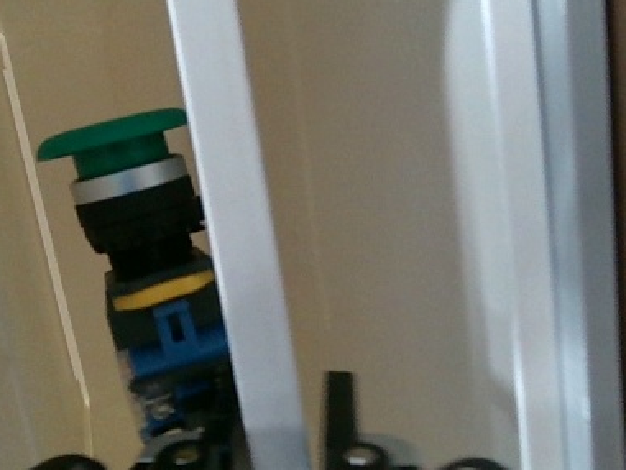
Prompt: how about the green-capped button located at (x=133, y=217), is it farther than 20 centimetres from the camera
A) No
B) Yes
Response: A

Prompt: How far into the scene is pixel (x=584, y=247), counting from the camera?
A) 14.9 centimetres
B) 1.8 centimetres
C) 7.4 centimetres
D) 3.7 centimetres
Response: A

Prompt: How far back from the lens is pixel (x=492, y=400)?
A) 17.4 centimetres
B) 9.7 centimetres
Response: A

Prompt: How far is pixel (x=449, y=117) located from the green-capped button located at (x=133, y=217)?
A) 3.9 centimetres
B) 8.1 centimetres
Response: B

